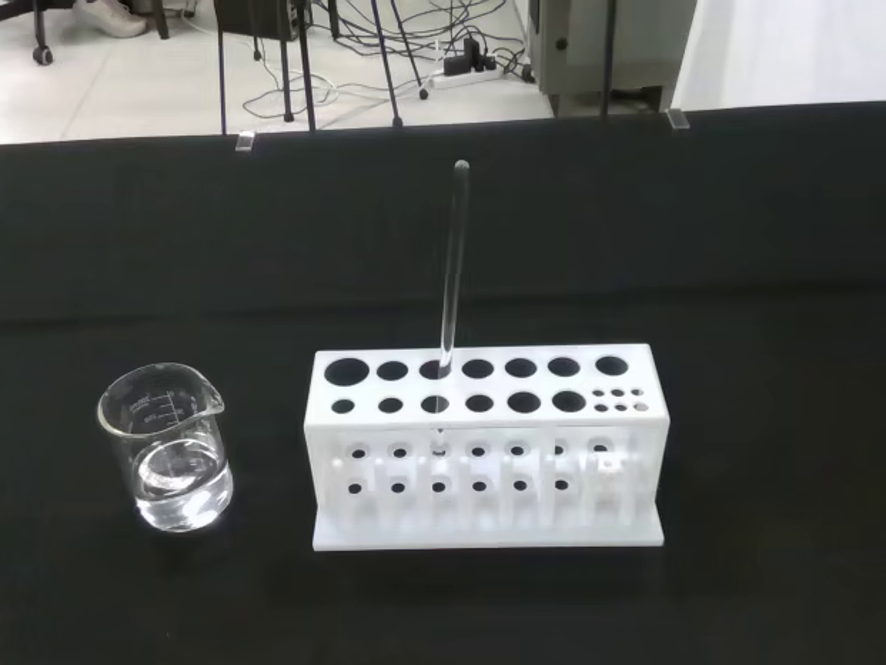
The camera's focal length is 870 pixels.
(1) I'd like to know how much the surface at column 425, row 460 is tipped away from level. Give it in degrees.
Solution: 87°.
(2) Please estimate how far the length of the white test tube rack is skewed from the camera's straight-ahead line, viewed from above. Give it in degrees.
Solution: 88°.
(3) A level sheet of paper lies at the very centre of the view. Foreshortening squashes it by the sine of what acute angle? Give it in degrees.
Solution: 40°.
